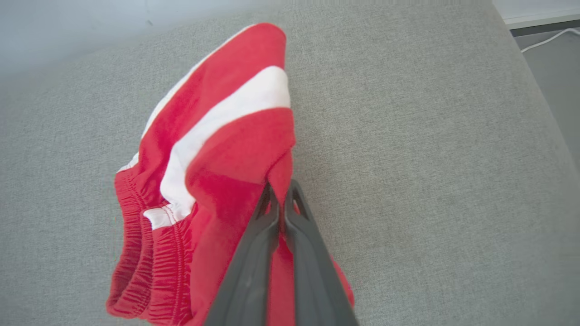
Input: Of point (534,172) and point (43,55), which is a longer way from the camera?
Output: point (43,55)
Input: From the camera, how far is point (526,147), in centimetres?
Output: 18.7
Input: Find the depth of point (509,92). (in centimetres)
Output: 20.2
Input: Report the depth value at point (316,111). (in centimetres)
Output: 20.6
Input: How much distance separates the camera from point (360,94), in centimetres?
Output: 20.8
